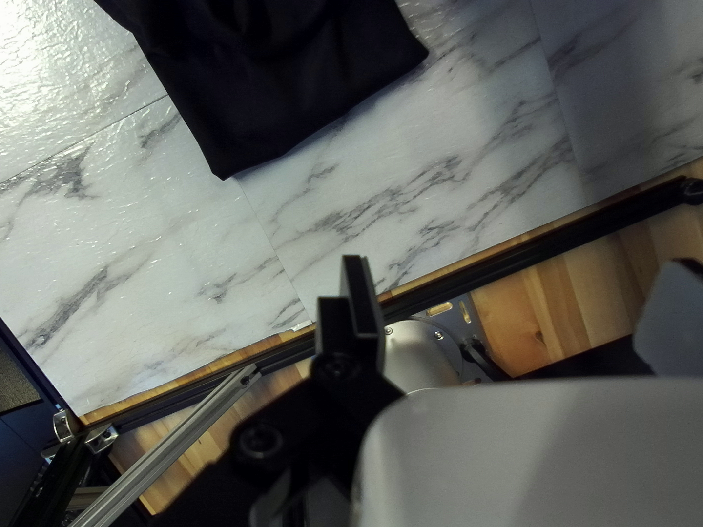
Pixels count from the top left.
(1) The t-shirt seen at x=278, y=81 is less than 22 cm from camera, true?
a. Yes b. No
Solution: b. No
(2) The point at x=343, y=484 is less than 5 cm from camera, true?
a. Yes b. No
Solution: b. No
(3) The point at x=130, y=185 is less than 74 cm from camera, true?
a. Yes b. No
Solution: a. Yes
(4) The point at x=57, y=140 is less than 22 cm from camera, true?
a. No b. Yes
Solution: a. No
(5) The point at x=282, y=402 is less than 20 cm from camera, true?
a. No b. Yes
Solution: b. Yes
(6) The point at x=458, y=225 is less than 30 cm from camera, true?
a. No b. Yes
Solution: a. No
